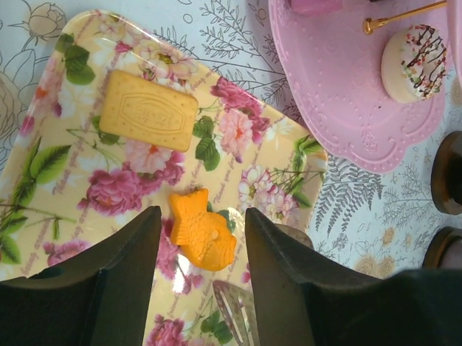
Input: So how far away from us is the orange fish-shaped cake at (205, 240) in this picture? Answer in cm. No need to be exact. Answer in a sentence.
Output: Seen from the camera, the orange fish-shaped cake at (205, 240) lies at a depth of 20 cm.
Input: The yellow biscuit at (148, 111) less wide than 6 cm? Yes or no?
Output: yes
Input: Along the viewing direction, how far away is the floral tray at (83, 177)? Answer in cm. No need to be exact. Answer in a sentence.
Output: The floral tray at (83, 177) is at a depth of 18 cm.
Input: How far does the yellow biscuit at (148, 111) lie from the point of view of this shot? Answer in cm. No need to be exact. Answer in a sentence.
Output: The range from the camera to the yellow biscuit at (148, 111) is 18 cm.
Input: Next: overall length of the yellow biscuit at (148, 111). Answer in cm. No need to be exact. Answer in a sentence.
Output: The real-world length of the yellow biscuit at (148, 111) comes to approximately 5 cm.
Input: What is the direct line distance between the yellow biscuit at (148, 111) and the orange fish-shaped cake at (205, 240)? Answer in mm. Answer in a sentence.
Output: From the yellow biscuit at (148, 111) to the orange fish-shaped cake at (205, 240) it is 87 mm.
